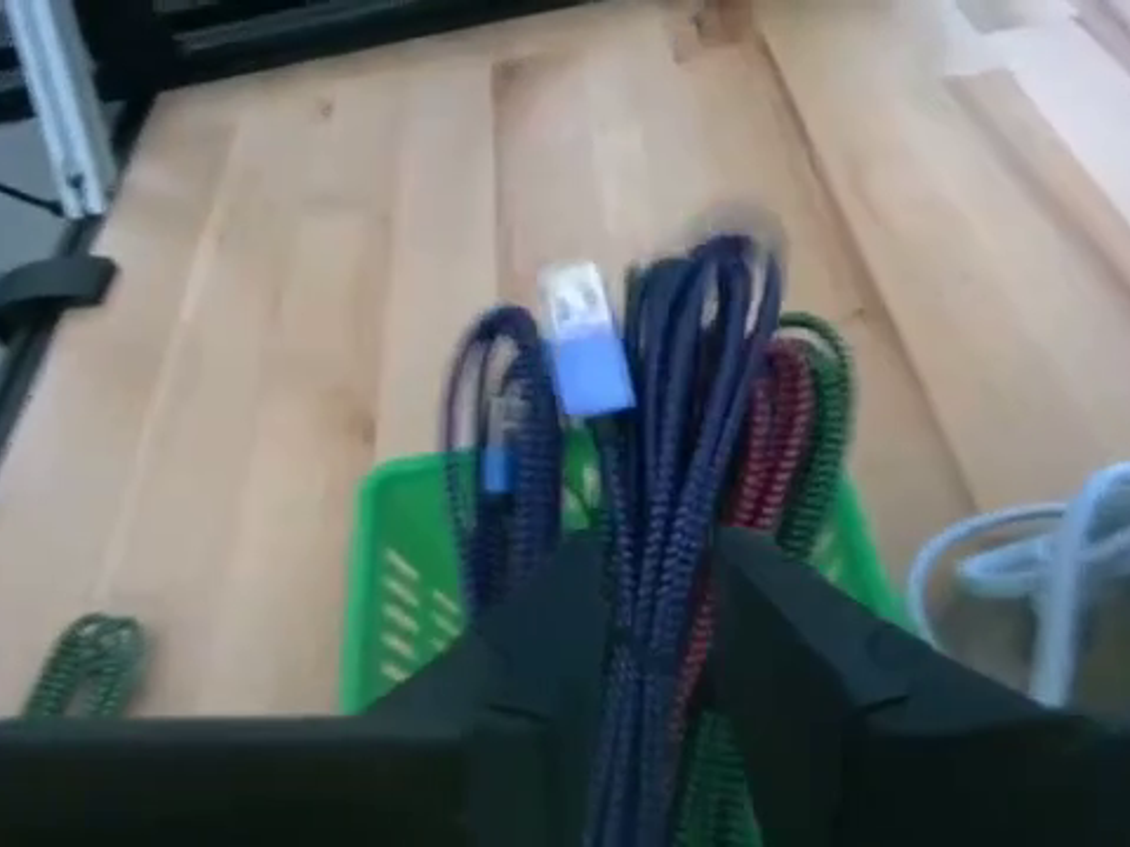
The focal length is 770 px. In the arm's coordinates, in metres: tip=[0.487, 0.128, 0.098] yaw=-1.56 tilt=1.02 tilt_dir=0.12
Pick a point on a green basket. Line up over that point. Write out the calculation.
Green basket: at (408, 619)
Going straight down, the gripper lands at: (671, 620)
Offset right in the image ≈ -0.065 m
Offset up in the image ≈ 0.023 m
Image right, in the arm's axes = (cos(yaw), sin(yaw)) = (cos(-1.56), sin(-1.56)) = (0.011, -1.000)
Image up, in the arm's axes = (-sin(yaw), cos(yaw)) = (1.000, 0.011)
Move = offset right × image right + offset up × image up = -0.065 × (0.011, -1.000) + 0.023 × (1.000, 0.011) = (0.022, 0.065) m
Goal = tip + move = (0.487, 0.128) + (0.022, 0.065) = (0.509, 0.193) m
Length of the move = √(0.022² + 0.065²) = 0.069 m
Already lined up (within 0.02 m)? 0.069 ≥ 0.02, so no
